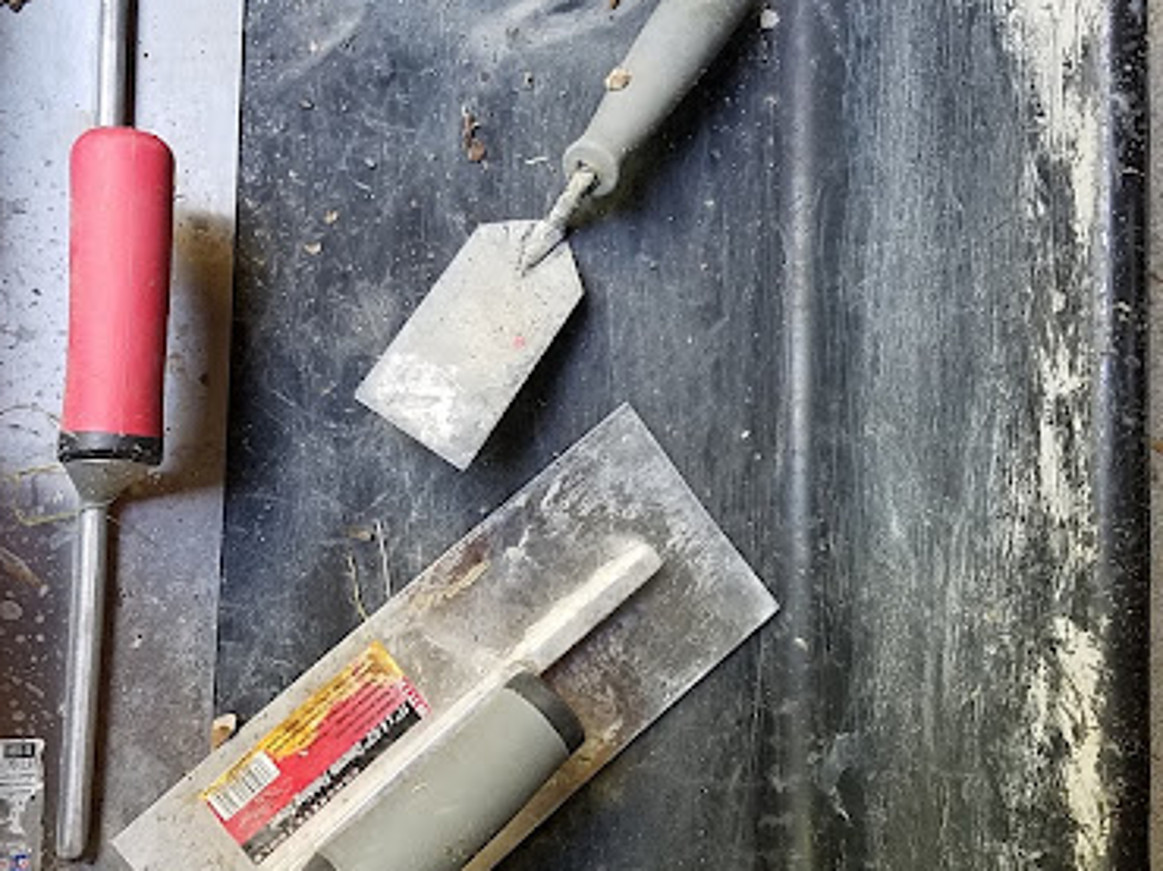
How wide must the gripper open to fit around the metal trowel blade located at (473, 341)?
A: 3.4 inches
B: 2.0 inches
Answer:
B
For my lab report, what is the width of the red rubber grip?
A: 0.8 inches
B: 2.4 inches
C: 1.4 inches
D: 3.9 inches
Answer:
C
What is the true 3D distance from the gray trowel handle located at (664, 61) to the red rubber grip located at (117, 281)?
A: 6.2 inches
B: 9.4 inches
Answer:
B
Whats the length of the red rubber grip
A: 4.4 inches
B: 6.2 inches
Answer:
A
